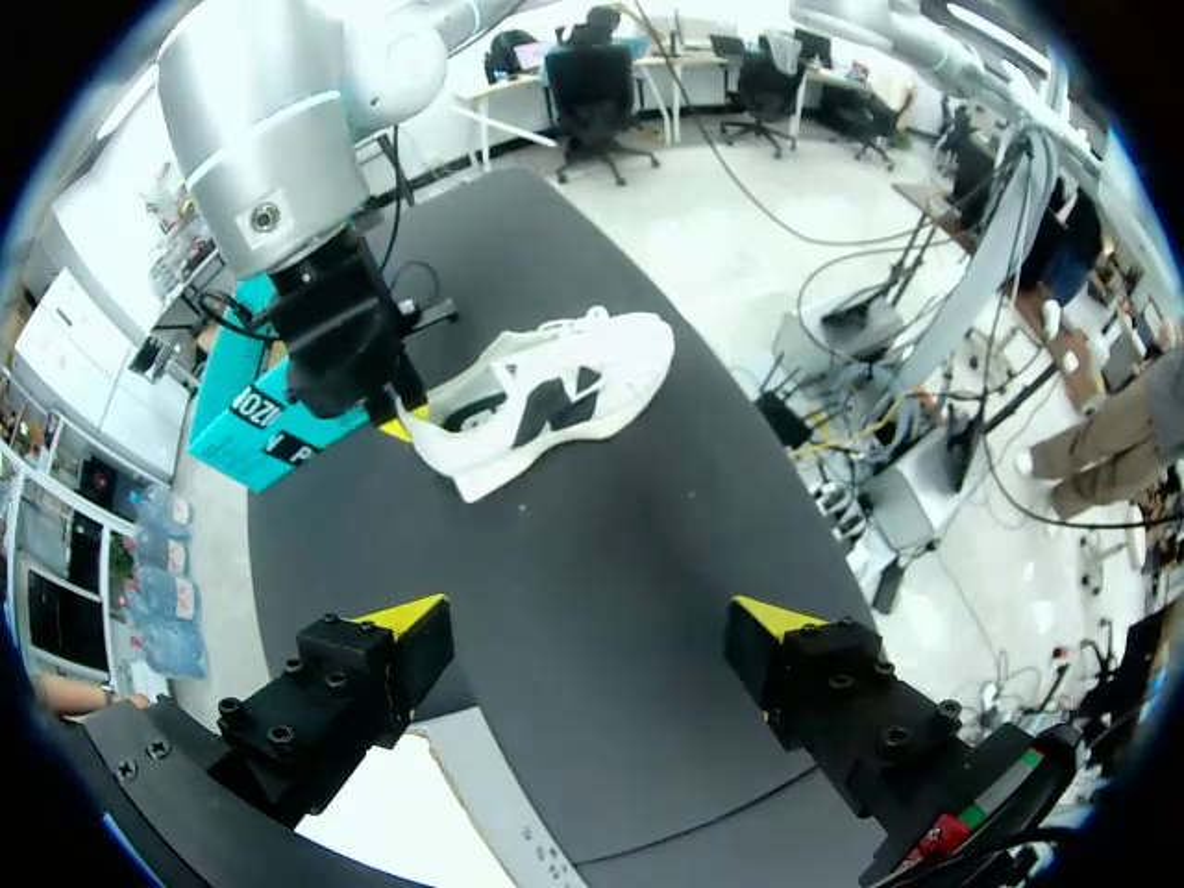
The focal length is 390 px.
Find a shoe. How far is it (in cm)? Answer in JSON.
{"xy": [574, 380], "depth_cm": 34.3}
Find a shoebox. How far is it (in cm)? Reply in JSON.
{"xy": [265, 430], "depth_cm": 36.7}
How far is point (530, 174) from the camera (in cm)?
71.6
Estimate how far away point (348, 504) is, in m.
0.41
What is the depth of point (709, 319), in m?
1.44
